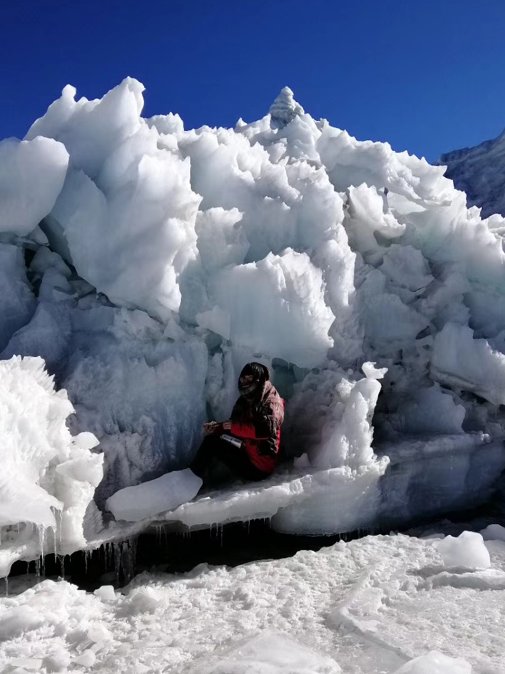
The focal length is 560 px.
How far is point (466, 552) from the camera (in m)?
3.77
